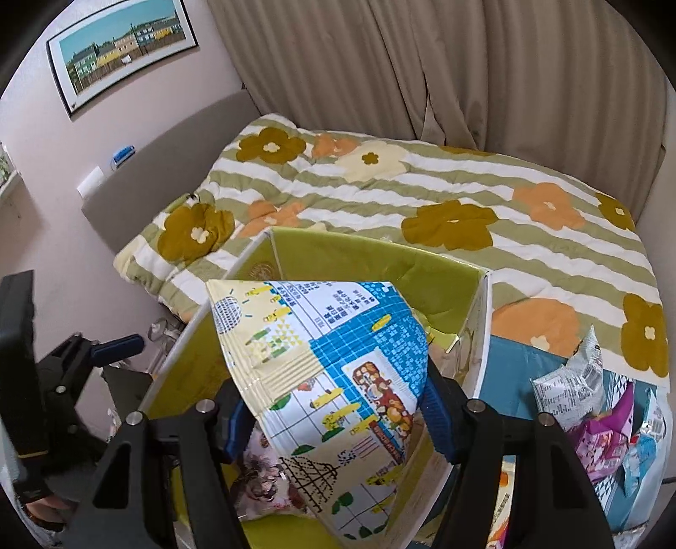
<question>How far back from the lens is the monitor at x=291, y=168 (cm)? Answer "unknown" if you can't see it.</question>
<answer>unknown</answer>
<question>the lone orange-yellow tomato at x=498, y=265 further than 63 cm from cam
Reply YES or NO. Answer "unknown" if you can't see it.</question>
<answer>unknown</answer>
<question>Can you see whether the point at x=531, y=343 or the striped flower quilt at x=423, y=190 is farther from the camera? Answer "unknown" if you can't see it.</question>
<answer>striped flower quilt at x=423, y=190</answer>
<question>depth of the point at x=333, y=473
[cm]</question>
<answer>7.8</answer>
